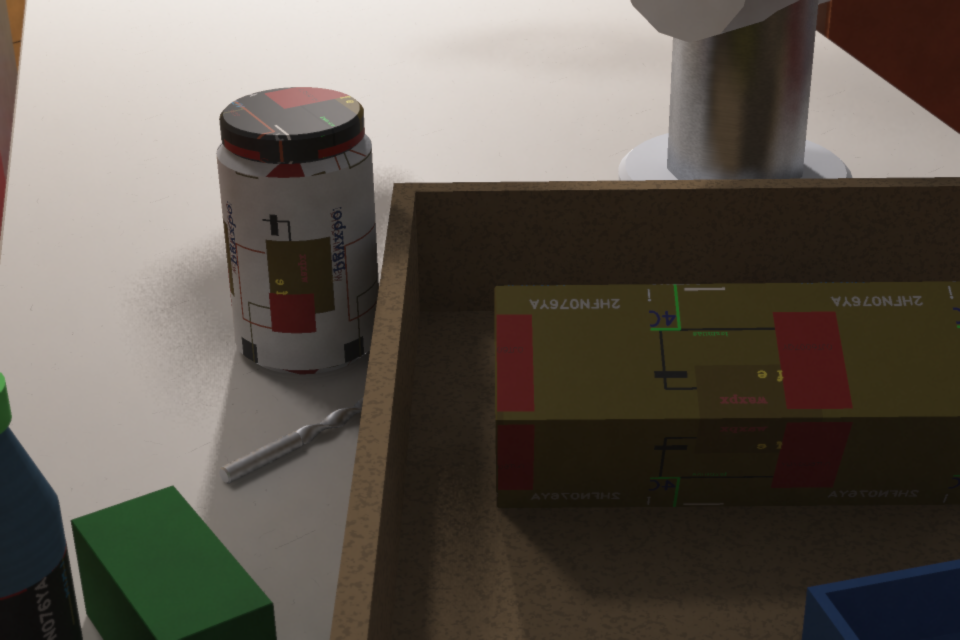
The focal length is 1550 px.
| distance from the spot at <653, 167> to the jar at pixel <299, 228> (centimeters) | 27.8 |
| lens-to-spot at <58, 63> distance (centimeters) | 125.0 |
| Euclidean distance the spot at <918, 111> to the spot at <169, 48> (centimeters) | 60.0 |
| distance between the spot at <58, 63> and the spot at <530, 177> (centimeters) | 44.8 |
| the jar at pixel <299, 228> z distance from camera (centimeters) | 75.8 |
